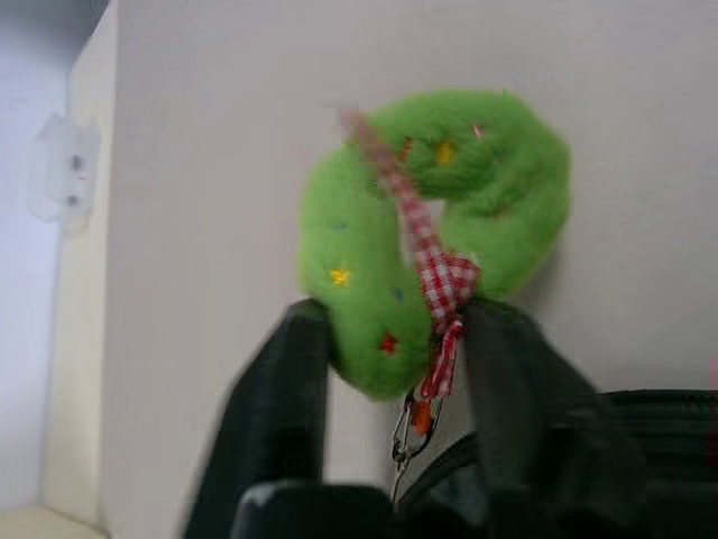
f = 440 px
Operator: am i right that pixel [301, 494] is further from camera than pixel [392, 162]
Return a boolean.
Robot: false
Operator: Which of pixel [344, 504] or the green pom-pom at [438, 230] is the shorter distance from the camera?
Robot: pixel [344, 504]
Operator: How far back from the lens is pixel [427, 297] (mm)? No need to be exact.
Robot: 95 millimeters
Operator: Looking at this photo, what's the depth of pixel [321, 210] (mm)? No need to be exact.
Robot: 97 millimeters
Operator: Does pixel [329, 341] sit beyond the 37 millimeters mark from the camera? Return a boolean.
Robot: true
